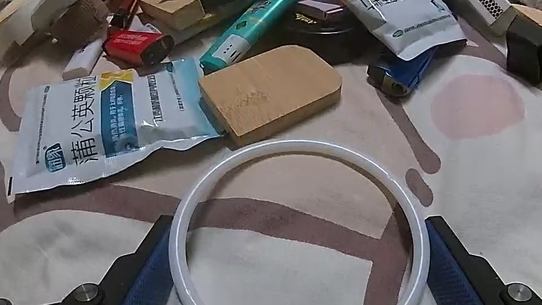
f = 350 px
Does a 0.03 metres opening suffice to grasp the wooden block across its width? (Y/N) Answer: N
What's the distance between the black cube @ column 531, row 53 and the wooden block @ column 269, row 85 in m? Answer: approximately 0.124 metres
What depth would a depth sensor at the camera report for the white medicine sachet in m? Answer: approximately 0.127 metres
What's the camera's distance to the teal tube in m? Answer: approximately 0.165 metres
